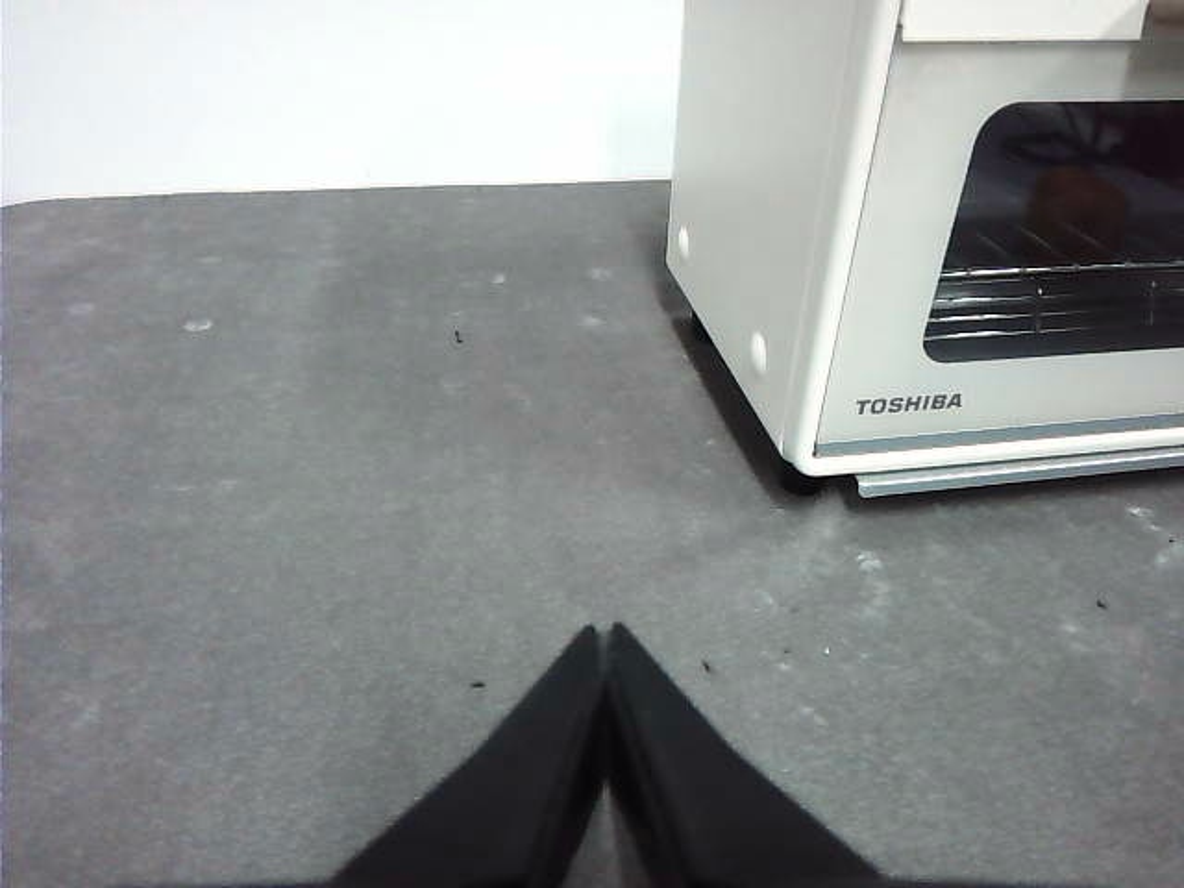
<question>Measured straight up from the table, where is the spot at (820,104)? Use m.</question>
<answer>Approx. 0.154 m</answer>
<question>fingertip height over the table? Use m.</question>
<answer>Approx. 0.118 m</answer>
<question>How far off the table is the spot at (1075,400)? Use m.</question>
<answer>Approx. 0.050 m</answer>
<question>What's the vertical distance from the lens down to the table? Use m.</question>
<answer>Approx. 0.211 m</answer>
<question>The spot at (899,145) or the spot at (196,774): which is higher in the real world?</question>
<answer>The spot at (899,145)</answer>
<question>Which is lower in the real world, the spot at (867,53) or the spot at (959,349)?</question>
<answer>The spot at (959,349)</answer>
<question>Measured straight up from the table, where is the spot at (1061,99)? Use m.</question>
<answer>Approx. 0.160 m</answer>
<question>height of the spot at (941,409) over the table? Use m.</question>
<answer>Approx. 0.050 m</answer>
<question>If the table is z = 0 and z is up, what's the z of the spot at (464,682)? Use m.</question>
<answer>Approx. 0.000 m</answer>
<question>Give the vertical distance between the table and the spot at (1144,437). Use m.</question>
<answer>Approx. 0.031 m</answer>
